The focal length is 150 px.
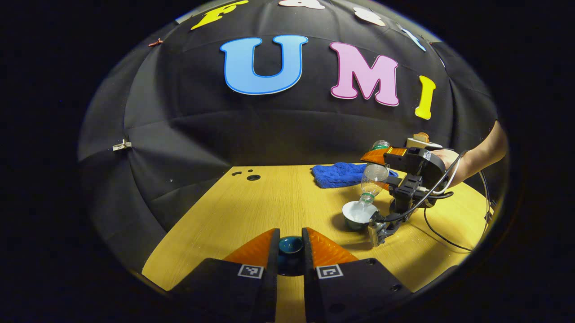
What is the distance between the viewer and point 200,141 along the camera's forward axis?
1.837ft

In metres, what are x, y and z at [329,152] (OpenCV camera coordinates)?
(0.178, -0.064, 0.642)

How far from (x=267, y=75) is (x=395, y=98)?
0.58 metres

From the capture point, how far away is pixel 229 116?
1.681ft

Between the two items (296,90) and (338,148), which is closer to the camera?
(296,90)

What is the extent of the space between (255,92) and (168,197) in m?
0.66

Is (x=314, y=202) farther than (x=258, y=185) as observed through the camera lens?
No

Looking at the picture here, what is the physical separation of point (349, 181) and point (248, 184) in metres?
0.37

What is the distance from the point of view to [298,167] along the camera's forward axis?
689mm

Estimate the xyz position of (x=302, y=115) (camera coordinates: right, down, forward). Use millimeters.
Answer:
(46, -214, 535)

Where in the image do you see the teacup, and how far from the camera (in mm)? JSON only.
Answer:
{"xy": [356, 215], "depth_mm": 271}

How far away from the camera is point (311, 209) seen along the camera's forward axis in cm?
36.5

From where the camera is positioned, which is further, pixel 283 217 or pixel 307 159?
pixel 307 159

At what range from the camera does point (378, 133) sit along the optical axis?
0.59 metres

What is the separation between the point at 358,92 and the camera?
1.564ft

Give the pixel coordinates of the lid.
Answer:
[290, 246]

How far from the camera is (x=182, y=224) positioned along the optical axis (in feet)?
0.86

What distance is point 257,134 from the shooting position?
0.57m

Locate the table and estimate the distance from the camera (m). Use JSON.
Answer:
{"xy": [269, 206], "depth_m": 0.380}

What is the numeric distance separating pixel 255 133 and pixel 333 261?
56.7 cm
